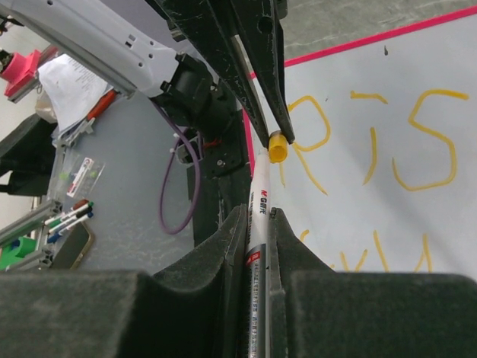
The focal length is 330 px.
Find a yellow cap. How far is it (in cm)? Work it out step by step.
Pixel: (278, 144)
Edges: (278, 131), (278, 162)
Size in pixels = 162 - 131 = 31 px
Physical size ~ 2.0 cm
Depth = focal length * physical size / size in pixels = 330 * 2.0 / 31 = 21.3 cm
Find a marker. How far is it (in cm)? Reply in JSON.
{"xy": [255, 344], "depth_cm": 9.0}
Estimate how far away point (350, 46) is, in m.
0.280
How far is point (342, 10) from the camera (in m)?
0.561
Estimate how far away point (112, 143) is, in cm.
75.4
